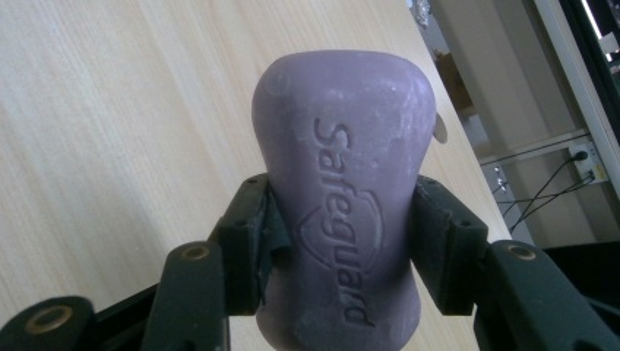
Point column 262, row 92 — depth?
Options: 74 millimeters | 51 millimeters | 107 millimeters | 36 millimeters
74 millimeters
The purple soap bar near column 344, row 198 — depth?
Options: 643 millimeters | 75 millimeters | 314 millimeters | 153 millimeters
75 millimeters
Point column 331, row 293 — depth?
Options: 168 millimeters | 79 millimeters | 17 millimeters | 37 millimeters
79 millimeters
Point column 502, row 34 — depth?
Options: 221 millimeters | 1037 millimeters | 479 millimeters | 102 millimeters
1037 millimeters
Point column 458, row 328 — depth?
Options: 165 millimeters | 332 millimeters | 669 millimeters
332 millimeters
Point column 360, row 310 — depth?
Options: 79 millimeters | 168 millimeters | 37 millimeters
79 millimeters
